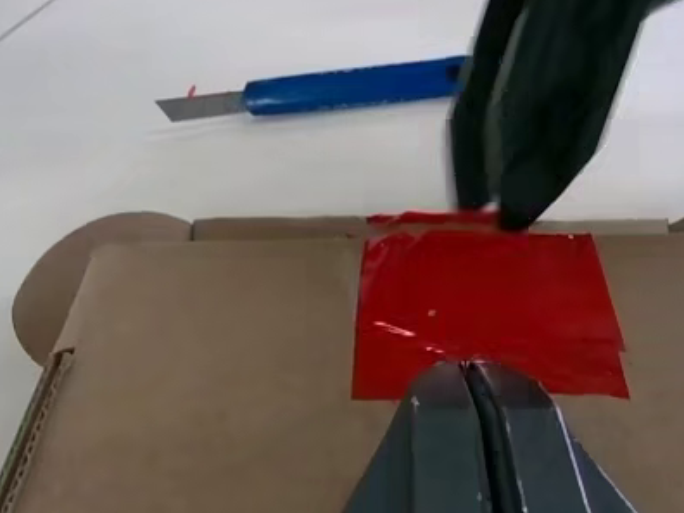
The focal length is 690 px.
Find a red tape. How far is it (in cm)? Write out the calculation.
Location: (487, 311)
Edge pixels: (357, 306), (611, 305)
Apparent span = sqrt((611 - 357)^2 + (306 - 305)^2) = 254 px
Real span: about 4.6 cm
Depth = focal length * real span / apparent span = 690 * 4.6 / 254 = 12.5 cm
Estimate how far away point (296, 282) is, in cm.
12.5
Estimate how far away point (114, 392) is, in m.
0.11
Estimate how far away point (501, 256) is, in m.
0.13
